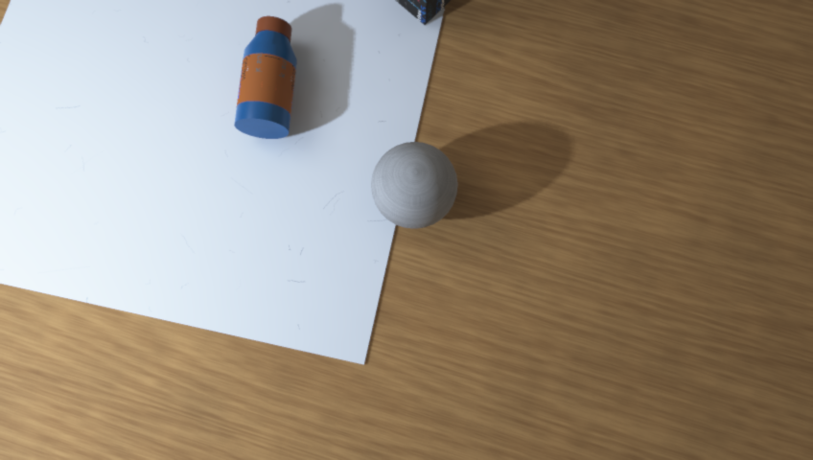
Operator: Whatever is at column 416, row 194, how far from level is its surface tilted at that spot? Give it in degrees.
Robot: 27
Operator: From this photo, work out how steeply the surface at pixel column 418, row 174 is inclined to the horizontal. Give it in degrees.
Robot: 6
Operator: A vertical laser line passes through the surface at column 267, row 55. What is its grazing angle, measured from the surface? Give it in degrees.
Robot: 79
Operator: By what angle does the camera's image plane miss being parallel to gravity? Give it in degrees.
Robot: 78
